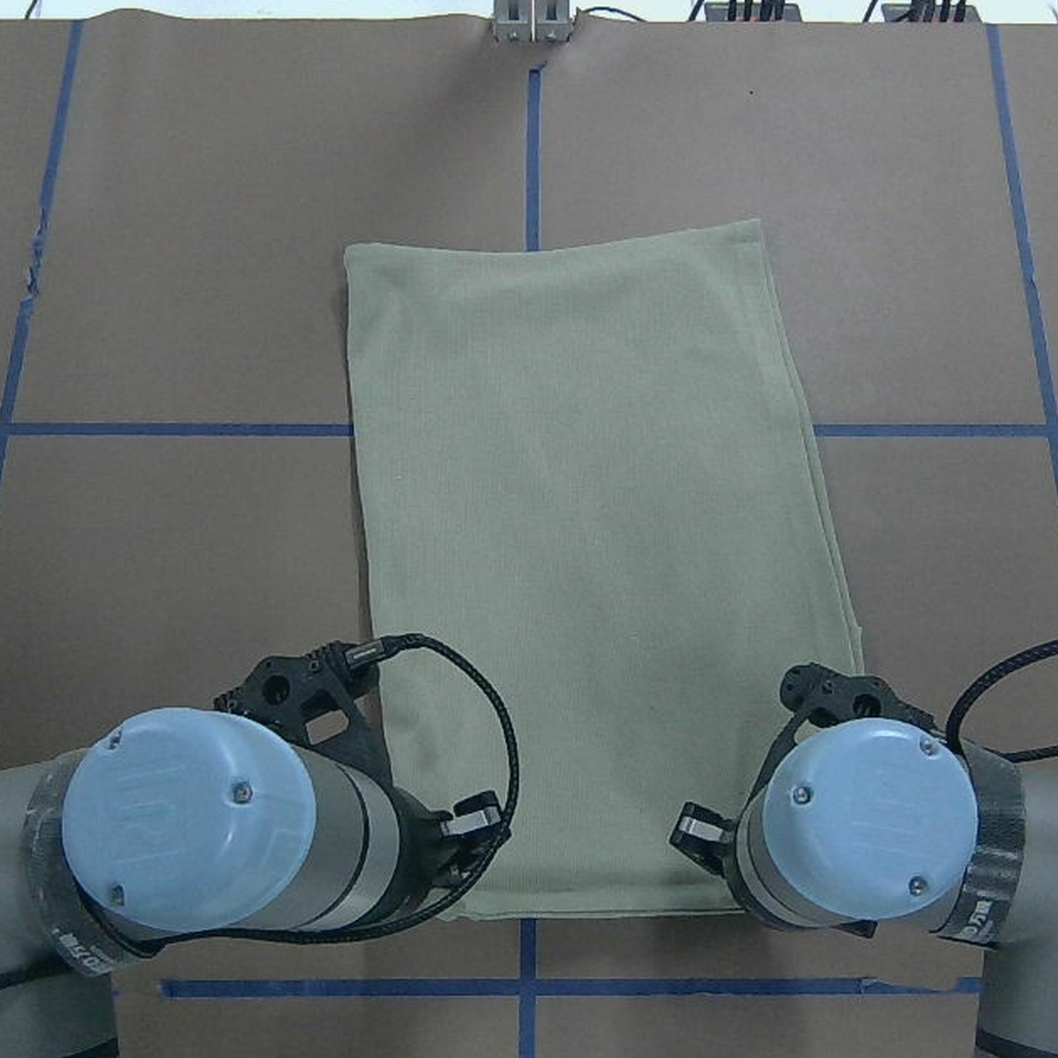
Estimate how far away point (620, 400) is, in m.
0.90
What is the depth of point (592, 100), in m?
1.02
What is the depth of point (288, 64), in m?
1.02
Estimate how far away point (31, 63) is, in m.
1.02
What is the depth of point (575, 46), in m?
1.03
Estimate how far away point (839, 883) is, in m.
0.45
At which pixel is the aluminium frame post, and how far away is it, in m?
(531, 4), 0.991 m
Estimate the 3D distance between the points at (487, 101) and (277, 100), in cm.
18.1
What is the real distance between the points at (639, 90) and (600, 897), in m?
0.68
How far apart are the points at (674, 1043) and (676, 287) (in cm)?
56.2
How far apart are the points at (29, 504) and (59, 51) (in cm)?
43.5
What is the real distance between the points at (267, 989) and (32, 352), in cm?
52.1
